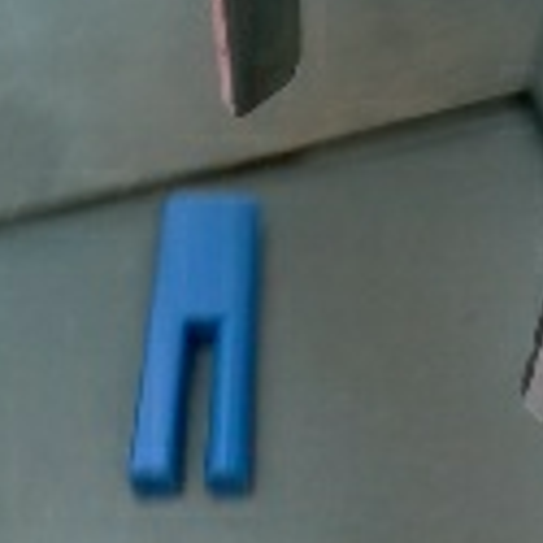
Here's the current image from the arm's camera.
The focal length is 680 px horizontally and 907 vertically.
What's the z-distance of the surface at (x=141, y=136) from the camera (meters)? Roughly 0.308 meters.
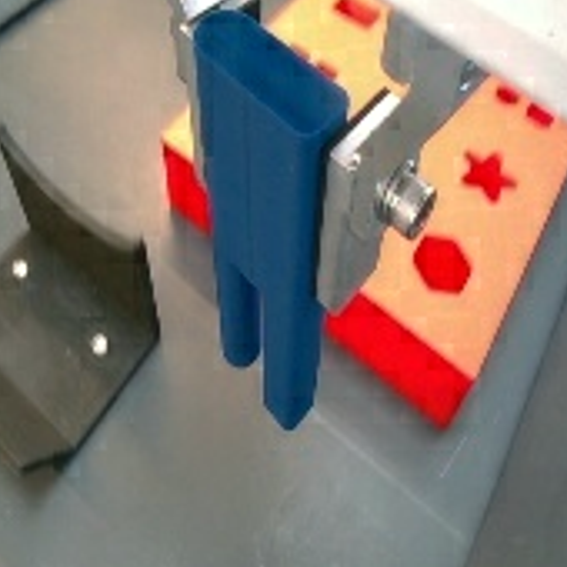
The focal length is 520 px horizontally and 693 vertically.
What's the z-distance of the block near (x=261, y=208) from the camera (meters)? Roughly 0.126 meters.
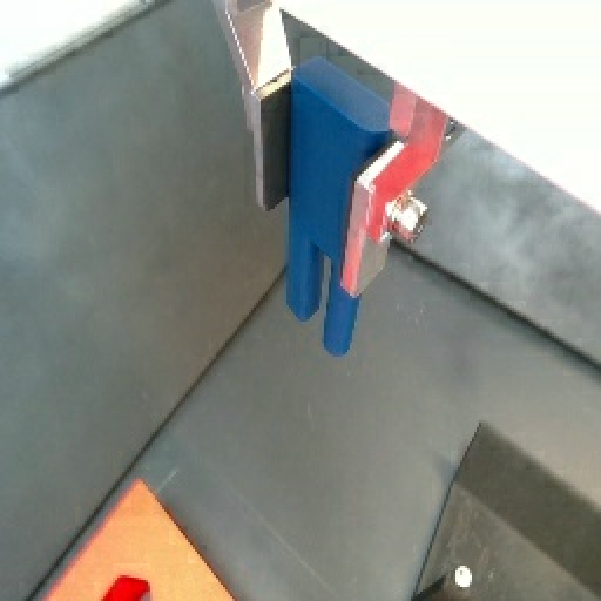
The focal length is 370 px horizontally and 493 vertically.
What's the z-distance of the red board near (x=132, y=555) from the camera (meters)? Roughly 0.217 meters.
